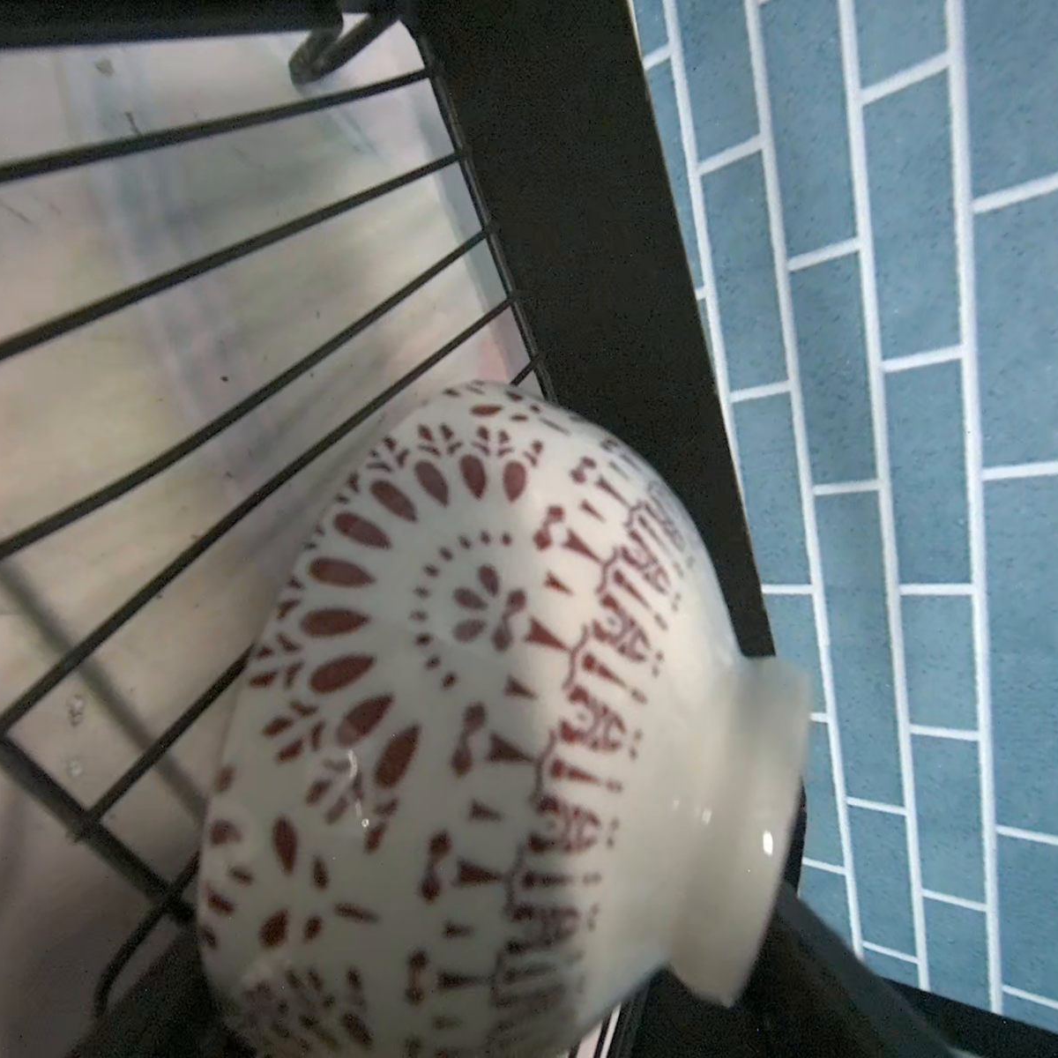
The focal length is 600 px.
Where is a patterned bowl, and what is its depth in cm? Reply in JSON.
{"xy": [502, 817], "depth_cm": 5.8}
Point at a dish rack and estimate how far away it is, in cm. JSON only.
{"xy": [531, 71], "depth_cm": 14.1}
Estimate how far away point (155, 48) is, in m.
0.117
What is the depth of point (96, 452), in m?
0.106
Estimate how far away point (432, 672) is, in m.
0.061
